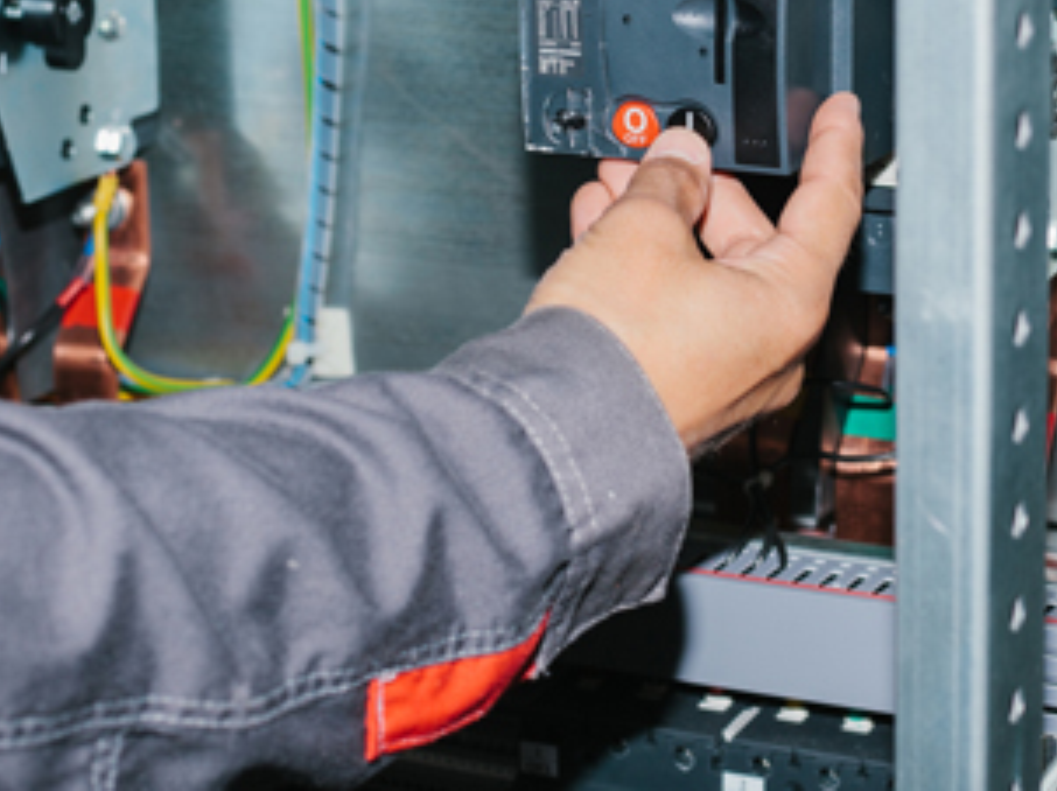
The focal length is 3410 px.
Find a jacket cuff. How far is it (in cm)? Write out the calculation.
Pixel: (589, 460)
Endpoints: (540, 309), (638, 603)
Size in the image = √((638 - 540)² + (603 - 309)²) = 310 px
Real size ≈ 10.8 cm
Depth = focal length × real size / size in the image = 3410 × 10.8 / 310 = 118.8 cm
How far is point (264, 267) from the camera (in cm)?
194.4
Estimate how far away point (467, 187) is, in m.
1.879
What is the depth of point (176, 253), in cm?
196.1
